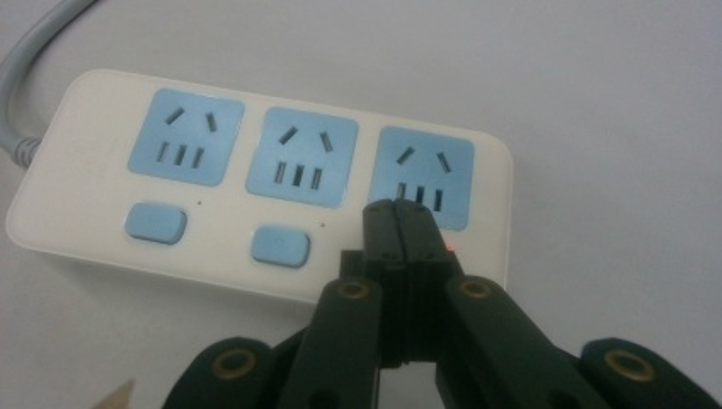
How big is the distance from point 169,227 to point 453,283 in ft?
0.302

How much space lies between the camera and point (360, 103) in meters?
0.170

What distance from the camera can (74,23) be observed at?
175mm

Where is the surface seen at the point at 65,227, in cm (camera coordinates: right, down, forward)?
(-9.6, 0.7, 12.0)

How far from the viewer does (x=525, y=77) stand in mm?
177

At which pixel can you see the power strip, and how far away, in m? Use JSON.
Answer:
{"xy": [256, 179], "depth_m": 0.125}

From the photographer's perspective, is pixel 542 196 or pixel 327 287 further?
pixel 542 196

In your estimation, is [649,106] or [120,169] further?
[649,106]

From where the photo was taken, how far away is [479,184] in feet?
0.418

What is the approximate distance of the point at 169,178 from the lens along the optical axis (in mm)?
124

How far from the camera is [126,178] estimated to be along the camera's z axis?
124 millimetres

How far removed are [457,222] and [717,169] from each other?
13.9 cm

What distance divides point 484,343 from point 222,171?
100 mm

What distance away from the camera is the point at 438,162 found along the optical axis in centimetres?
12.9

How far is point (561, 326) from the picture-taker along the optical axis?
0.477 feet

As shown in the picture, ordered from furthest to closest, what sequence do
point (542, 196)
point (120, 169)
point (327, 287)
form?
1. point (542, 196)
2. point (120, 169)
3. point (327, 287)

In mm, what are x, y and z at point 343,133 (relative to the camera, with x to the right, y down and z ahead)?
(-6, -25, 131)

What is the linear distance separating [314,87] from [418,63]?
0.051 metres
